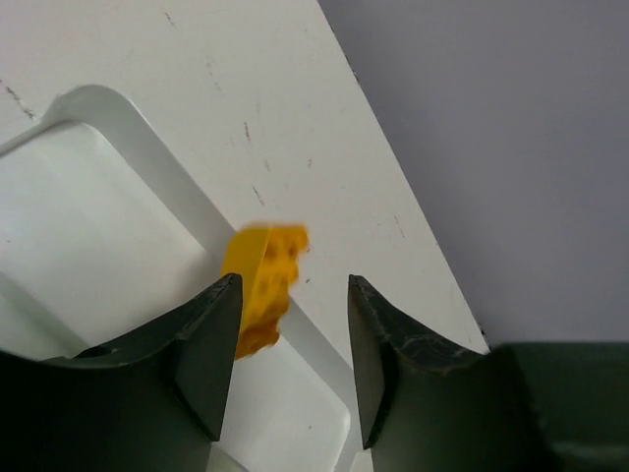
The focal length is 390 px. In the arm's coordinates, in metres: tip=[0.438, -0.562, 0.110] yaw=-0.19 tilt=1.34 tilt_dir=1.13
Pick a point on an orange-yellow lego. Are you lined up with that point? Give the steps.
Orange-yellow lego: at (262, 253)
Spot straight below the gripper: (252, 292)
Offset right in the image ≈ 0.002 m
Offset up in the image ≈ 0.017 m
Image right, in the arm's axes = (cos(yaw), sin(yaw)) = (cos(-0.19), sin(-0.19)) = (0.982, -0.189)
Image up, in the arm's axes = (-sin(yaw), cos(yaw)) = (0.189, 0.982)
Move = offset right * image right + offset up * image up = 0.002 * (0.982, -0.189) + 0.017 * (0.189, 0.982) = (0.005, 0.016) m
New position = tip + move = (0.438, -0.562) + (0.005, 0.016) = (0.443, -0.546) m
Length of the move = sqrt(0.005^2 + 0.016^2) = 0.017 m
Lined up (within 0.02 m)? 0.017 < 0.02, so yes
